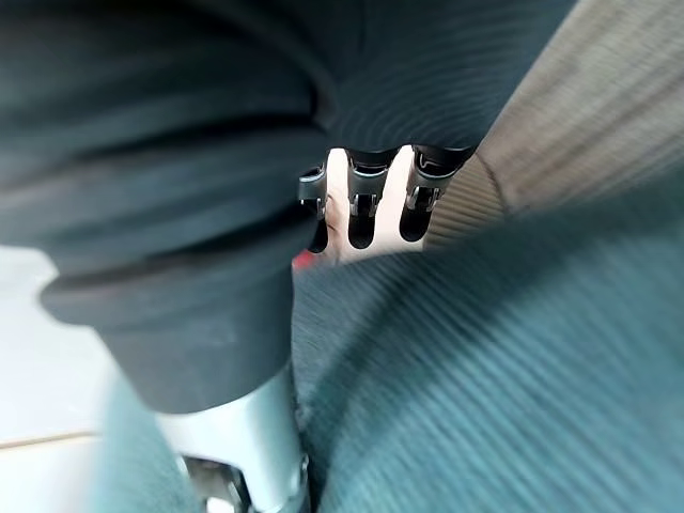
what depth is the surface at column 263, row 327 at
7 cm
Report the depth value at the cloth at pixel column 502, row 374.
11 cm
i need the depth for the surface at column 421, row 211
16 cm
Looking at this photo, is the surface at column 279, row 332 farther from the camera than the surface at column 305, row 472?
no
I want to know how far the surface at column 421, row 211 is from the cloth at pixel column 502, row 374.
9 cm
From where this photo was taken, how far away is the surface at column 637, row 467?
8 cm
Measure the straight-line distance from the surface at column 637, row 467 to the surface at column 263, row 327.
10 cm
